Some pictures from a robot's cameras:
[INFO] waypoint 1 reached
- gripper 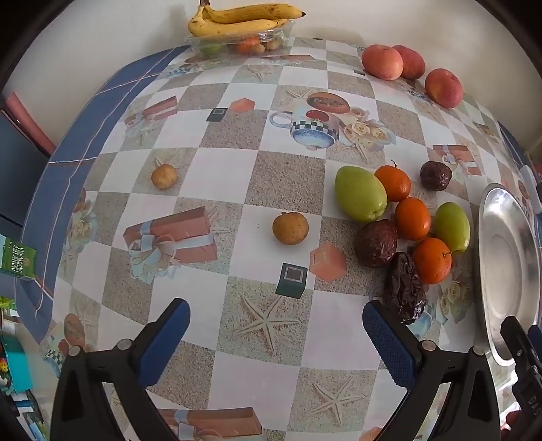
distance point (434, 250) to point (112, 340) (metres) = 0.301
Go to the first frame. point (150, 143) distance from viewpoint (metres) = 0.204
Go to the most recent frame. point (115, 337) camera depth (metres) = 0.141
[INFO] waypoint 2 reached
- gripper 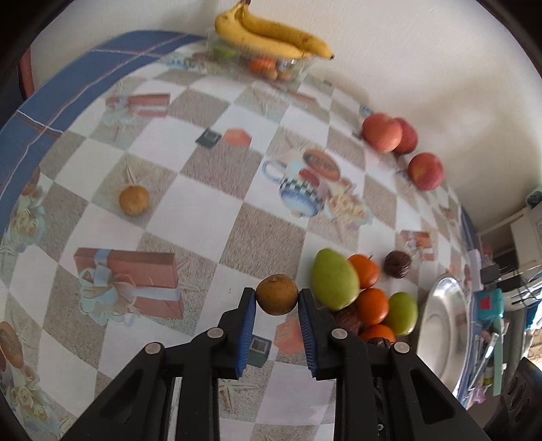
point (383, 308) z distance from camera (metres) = 0.168
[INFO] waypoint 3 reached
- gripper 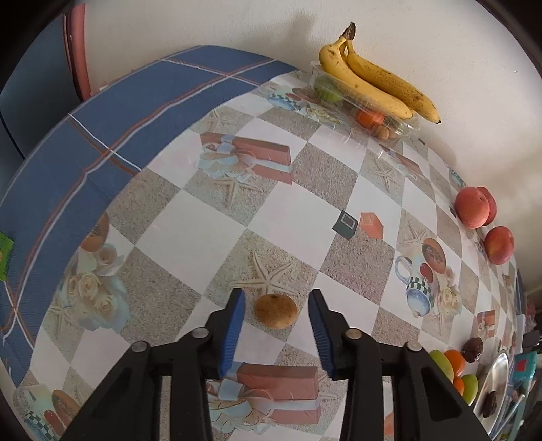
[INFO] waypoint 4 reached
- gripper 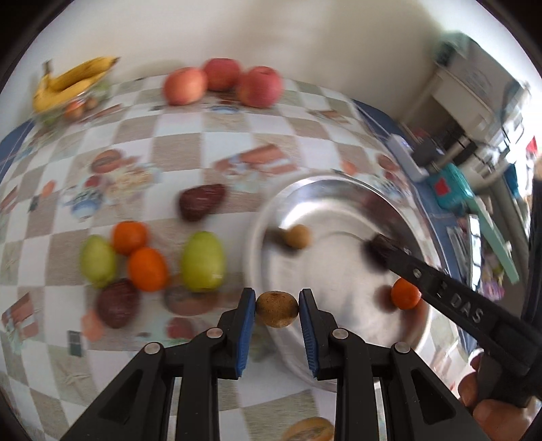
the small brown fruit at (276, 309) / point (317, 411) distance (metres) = 0.133
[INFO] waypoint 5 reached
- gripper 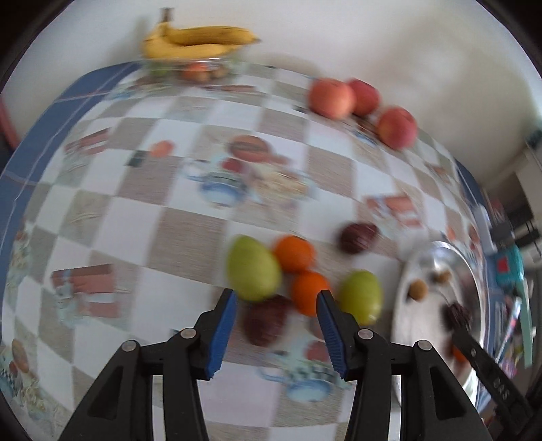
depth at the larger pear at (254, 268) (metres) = 0.143
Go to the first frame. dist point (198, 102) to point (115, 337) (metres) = 0.291
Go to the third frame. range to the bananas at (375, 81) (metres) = 0.225
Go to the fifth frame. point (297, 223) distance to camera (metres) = 0.205
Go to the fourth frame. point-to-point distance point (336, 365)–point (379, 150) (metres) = 0.395
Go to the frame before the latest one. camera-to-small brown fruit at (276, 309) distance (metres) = 0.114
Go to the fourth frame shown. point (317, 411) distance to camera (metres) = 0.143
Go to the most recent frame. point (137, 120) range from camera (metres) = 0.208
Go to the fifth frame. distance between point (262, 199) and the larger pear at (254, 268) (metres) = 0.086
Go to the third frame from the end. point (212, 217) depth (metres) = 0.157
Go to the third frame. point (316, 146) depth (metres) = 0.214
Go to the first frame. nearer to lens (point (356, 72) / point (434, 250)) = point (434, 250)
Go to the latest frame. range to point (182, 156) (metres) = 0.203
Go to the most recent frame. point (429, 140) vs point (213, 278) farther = point (429, 140)
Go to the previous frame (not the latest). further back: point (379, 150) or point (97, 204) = point (379, 150)
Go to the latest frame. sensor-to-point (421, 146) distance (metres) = 0.347
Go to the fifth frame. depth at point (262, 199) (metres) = 0.206
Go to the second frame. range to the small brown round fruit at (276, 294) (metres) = 0.115
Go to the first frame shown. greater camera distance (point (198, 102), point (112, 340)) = point (198, 102)
